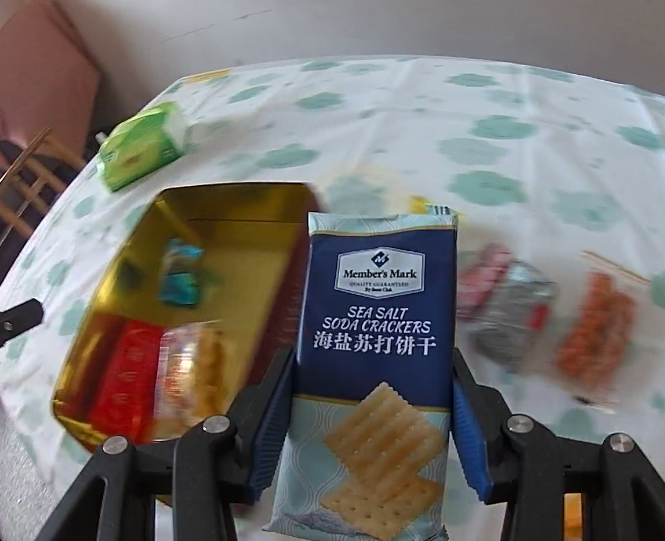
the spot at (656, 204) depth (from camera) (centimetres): 22
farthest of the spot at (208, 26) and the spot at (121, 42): spot at (121, 42)
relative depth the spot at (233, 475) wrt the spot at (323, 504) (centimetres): -2
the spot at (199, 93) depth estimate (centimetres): 59
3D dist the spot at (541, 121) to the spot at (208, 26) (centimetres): 148
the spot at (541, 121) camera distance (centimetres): 31
